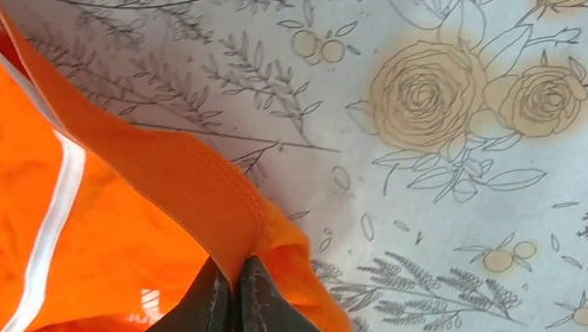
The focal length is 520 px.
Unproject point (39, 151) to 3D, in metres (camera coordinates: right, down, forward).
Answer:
(-0.107, -0.006, 0.207)

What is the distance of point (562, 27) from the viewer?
186mm

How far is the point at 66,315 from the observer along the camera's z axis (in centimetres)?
23.4

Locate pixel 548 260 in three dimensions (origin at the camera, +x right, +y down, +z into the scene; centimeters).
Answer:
(10.3, 3.9, 21.9)

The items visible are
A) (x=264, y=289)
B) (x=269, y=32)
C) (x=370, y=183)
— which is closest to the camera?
(x=264, y=289)

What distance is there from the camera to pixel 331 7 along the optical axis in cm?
18.7

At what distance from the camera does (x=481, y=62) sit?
0.628ft

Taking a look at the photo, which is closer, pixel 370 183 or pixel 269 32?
pixel 269 32

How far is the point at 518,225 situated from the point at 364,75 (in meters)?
0.09

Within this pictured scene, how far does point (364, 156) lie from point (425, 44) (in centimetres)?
4.6

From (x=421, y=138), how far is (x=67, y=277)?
166 mm

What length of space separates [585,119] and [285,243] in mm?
117

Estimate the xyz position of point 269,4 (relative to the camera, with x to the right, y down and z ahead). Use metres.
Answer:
(-0.009, -0.057, 0.187)

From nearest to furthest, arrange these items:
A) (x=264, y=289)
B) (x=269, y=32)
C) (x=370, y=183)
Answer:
(x=264, y=289) → (x=269, y=32) → (x=370, y=183)

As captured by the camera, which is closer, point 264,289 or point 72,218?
point 264,289

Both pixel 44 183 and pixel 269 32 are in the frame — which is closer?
pixel 269 32

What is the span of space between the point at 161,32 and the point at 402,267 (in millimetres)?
137

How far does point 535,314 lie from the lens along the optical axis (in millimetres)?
229

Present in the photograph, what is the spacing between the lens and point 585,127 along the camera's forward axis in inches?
7.82

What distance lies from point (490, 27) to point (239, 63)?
0.09 m

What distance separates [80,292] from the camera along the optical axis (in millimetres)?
228

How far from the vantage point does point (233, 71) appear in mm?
196

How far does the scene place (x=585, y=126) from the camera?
0.651 feet
